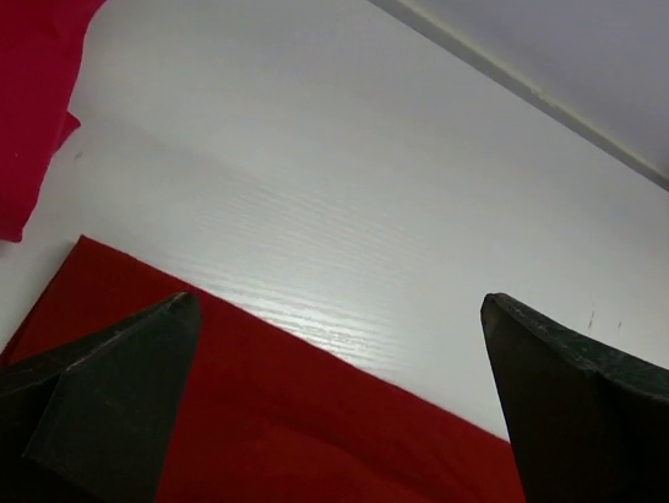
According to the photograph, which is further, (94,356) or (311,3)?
(311,3)

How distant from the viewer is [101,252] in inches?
8.43

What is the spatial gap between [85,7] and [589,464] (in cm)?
25.7

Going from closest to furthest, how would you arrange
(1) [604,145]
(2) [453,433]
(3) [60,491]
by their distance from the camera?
(3) [60,491] < (2) [453,433] < (1) [604,145]

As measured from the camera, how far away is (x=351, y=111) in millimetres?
318

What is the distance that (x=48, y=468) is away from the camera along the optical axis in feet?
0.26

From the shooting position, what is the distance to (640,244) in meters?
0.47

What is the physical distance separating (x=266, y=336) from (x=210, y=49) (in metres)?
0.17

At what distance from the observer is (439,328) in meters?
0.31

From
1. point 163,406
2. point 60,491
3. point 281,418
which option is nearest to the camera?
point 60,491

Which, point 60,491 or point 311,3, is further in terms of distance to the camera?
point 311,3

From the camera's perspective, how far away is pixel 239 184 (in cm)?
26.3

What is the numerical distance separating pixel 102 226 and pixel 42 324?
50 mm

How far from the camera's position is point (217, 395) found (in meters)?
0.22

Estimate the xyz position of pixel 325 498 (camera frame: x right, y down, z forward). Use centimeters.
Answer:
(-0.4, 11.5, 22.3)

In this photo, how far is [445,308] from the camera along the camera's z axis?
0.32m

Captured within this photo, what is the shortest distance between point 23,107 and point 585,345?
20.8cm

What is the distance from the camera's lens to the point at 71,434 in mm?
87

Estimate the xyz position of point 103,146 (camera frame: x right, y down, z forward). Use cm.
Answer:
(-11.0, -5.0, 23.2)

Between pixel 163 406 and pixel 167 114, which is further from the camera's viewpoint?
pixel 167 114

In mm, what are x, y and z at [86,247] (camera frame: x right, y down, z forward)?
(-107, -2, 212)

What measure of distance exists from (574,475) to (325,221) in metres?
0.21

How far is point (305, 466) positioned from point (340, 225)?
0.441ft
